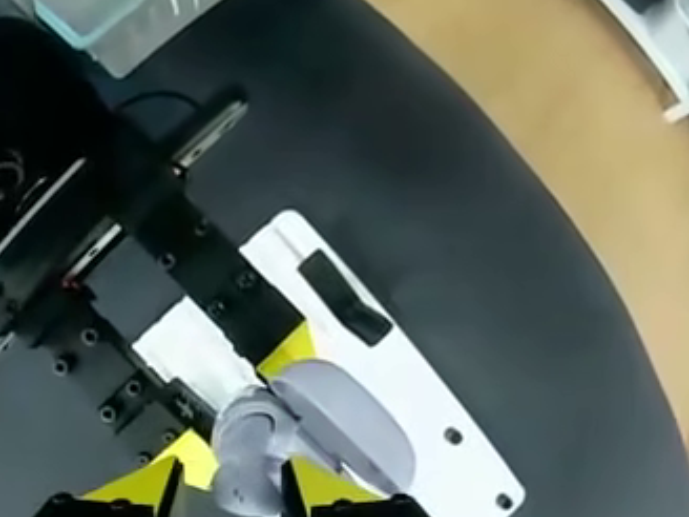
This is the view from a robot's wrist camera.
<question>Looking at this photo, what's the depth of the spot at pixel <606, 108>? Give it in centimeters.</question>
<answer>~135.4cm</answer>
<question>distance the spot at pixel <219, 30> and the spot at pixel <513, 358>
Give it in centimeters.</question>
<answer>~35.0cm</answer>
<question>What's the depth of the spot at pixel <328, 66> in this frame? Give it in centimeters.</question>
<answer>~33.4cm</answer>
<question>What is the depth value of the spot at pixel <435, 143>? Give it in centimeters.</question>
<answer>~33.9cm</answer>
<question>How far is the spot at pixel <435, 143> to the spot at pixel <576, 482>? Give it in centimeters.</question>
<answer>~31.6cm</answer>
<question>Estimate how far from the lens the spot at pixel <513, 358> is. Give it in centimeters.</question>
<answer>~32.7cm</answer>
